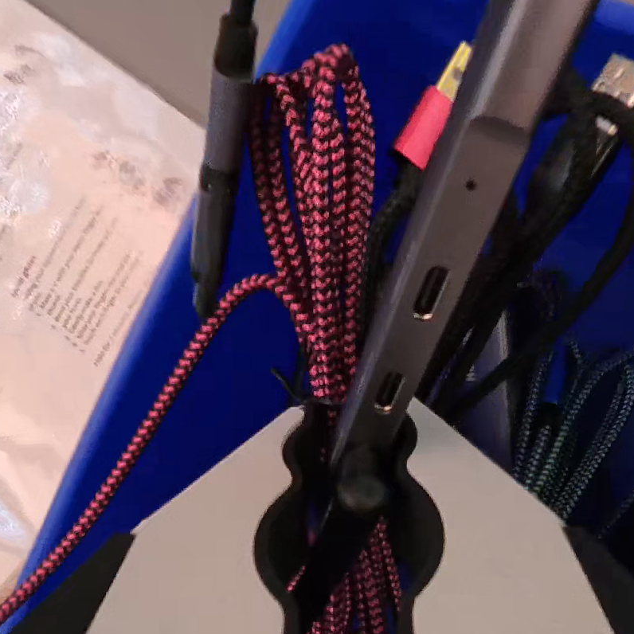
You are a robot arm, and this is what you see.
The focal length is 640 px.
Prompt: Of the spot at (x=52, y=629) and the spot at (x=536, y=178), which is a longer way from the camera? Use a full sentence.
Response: Of the pair the spot at (x=52, y=629) and the spot at (x=536, y=178), the one farther out is the spot at (x=536, y=178).

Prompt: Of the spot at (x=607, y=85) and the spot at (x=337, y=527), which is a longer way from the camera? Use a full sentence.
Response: Of the pair the spot at (x=607, y=85) and the spot at (x=337, y=527), the one farther out is the spot at (x=607, y=85).

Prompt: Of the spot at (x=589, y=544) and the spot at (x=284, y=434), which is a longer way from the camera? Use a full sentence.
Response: Of the pair the spot at (x=589, y=544) and the spot at (x=284, y=434), the one farther out is the spot at (x=284, y=434).

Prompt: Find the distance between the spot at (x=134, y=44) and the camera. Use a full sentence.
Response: From the viewpoint of this photo, the spot at (x=134, y=44) is 31.0cm away.

